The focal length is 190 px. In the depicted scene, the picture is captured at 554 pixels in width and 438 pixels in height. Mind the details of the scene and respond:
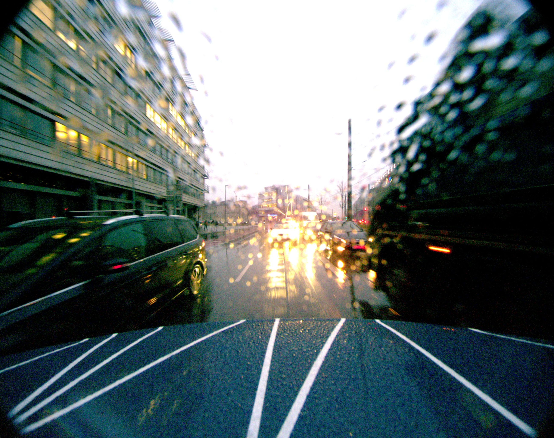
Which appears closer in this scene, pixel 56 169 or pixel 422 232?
pixel 422 232

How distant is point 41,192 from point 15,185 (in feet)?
4.17

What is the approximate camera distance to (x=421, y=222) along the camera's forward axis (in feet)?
7.99

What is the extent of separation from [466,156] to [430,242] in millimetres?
988

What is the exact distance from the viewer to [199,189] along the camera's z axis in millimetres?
36937

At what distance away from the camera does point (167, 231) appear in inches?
139

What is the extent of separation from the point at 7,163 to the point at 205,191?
120ft

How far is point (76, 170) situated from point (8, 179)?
108 inches

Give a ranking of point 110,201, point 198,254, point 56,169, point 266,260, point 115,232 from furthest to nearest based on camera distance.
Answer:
point 110,201
point 56,169
point 266,260
point 198,254
point 115,232

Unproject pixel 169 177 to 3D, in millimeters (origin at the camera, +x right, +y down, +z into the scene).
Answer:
(-13909, -5544, 24894)

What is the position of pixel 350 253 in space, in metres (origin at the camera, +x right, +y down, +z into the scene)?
(2.92, 1.32, 7.88)

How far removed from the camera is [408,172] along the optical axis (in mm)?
2814

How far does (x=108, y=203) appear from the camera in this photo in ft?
54.9

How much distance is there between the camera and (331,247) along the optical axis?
854 cm

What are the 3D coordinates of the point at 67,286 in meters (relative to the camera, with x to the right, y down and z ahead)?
(-2.04, 0.63, 1.88)

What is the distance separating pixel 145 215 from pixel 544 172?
2459 cm

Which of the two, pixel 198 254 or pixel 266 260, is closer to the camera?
pixel 198 254

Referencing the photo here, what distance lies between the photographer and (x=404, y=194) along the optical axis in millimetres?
2688

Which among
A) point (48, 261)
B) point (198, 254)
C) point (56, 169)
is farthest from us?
point (56, 169)

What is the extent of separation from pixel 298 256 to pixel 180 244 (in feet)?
19.6

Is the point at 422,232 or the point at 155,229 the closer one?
the point at 422,232

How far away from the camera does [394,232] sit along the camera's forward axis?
9.45 feet

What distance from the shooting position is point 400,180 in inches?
111
